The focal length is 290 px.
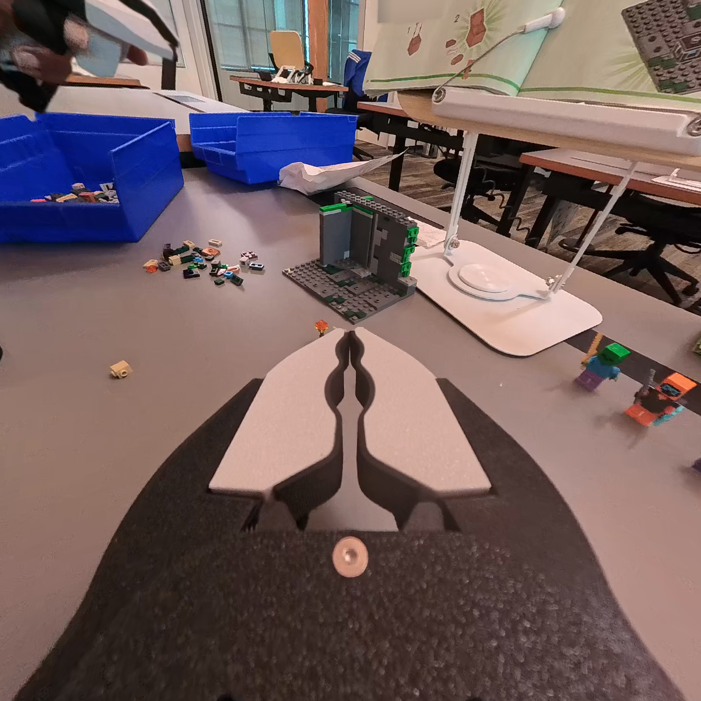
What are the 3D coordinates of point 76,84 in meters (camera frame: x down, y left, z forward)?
(-1.768, 1.822, 1.955)

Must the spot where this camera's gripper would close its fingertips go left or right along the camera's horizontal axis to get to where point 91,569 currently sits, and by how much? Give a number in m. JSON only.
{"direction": "left", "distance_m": 0.124}

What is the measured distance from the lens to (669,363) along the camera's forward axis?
279 mm

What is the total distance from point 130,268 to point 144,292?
0.06 m

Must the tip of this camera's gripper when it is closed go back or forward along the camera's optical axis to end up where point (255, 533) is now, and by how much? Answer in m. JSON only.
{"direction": "back", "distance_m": 0.092}

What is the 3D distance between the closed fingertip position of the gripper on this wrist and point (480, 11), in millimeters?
313

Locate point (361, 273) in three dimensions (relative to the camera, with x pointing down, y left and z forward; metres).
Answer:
(-0.092, -0.013, 0.352)

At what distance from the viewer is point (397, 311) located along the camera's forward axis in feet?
1.03

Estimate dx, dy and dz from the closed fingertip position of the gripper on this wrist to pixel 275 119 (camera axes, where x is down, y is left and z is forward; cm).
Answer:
(-40.2, 13.3, 37.8)

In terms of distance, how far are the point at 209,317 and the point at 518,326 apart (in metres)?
0.31

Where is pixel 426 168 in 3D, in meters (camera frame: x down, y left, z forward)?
(-2.507, -1.046, 4.043)

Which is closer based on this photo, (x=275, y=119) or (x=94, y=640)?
(x=94, y=640)

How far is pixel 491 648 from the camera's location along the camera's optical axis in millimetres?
40

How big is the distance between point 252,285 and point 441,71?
0.900 feet

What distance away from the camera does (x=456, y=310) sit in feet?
1.03

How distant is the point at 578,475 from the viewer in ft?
0.63

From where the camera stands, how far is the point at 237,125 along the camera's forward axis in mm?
489

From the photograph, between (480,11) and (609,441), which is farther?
(480,11)

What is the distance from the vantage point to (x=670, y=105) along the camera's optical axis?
0.19 meters

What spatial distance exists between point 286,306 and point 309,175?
27.2cm

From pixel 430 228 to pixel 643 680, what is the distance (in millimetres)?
507

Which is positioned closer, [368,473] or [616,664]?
[616,664]

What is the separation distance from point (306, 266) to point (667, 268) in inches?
94.17

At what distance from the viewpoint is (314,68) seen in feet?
11.85

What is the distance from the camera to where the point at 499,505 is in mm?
61

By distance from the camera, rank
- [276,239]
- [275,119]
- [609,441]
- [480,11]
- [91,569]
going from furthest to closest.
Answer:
[275,119]
[276,239]
[480,11]
[609,441]
[91,569]

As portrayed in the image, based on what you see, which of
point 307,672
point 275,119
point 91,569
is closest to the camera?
point 307,672
